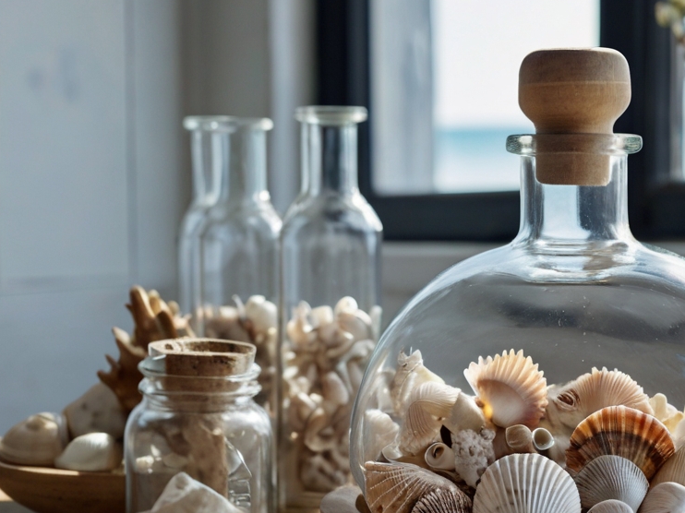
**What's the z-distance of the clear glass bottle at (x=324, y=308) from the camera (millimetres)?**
1248

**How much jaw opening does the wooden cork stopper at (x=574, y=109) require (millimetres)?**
61

